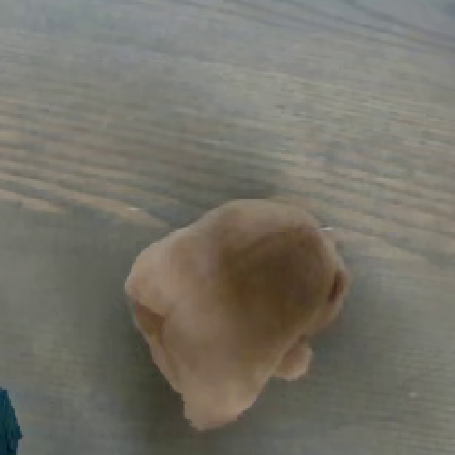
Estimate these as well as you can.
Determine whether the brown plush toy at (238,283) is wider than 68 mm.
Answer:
yes
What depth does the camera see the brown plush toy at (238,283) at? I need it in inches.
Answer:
10.0
